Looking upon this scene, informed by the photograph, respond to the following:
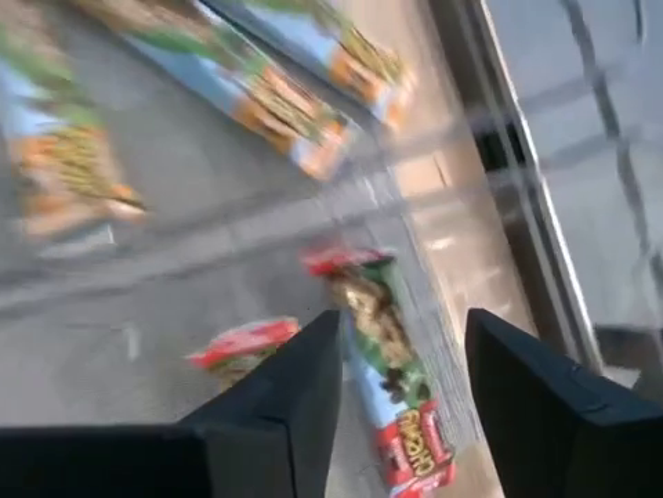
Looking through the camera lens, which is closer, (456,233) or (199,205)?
(199,205)

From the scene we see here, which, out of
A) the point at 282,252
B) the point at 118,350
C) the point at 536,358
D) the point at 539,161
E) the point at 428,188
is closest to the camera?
the point at 536,358

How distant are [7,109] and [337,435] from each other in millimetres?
186

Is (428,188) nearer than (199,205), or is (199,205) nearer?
(199,205)

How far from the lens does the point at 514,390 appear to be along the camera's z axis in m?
0.074

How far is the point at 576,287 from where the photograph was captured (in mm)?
257

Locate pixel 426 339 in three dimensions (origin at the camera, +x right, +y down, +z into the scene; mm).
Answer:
(50, 47, 232)

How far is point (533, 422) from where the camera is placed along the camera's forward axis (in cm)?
6.8

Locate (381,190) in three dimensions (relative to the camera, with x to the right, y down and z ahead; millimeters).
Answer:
(27, -31, 235)

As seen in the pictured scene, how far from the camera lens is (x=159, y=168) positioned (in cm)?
20.1

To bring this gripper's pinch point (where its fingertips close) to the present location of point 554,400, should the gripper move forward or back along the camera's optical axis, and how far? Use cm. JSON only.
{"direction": "back", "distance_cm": 4.7}

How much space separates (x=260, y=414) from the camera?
61 mm

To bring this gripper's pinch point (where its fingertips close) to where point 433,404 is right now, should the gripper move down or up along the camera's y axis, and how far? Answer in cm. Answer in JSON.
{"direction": "down", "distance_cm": 5.2}

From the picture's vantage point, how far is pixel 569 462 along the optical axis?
2.29 inches

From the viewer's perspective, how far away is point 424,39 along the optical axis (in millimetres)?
254

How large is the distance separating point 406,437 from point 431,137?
0.157 meters

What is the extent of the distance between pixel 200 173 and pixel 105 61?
0.199ft

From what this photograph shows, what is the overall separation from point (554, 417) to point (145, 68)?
0.686ft

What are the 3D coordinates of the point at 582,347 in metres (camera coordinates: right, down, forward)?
(0.148, 0.058, 0.253)

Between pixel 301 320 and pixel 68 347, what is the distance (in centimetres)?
9.5

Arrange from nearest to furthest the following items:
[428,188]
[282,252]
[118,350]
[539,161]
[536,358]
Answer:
[536,358]
[118,350]
[282,252]
[428,188]
[539,161]

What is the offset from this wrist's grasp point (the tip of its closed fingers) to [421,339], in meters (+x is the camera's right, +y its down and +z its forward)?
(0.029, 0.028, 0.124)

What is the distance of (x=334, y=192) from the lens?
22.6cm

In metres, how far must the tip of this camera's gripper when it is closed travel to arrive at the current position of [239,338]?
0.105

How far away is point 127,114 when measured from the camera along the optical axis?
0.199 meters

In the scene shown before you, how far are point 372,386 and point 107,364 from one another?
109 mm

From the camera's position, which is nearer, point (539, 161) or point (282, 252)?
point (282, 252)
